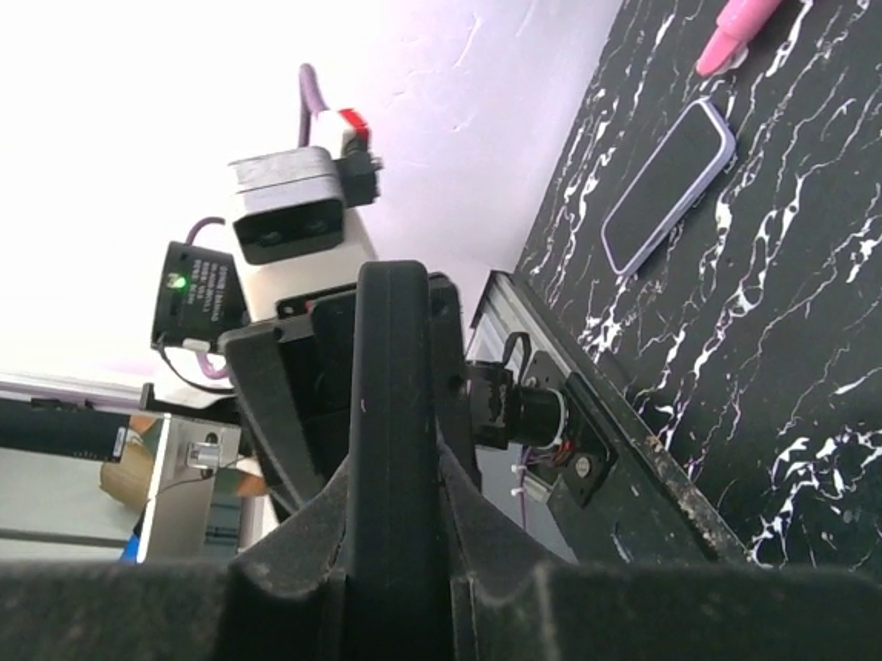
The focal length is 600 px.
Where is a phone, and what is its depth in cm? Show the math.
Pixel: (692, 154)
Edge pixels: (609, 260), (720, 117)
Span in pixels = sqrt((720 - 609)^2 + (260 - 117)^2) = 181 px
Physical span ≈ 15.5 cm
Distance = focal length * physical span / span in pixels = 600 * 15.5 / 181 = 51.4 cm
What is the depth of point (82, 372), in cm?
85.7
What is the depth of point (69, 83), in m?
0.67
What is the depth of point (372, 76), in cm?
71.2
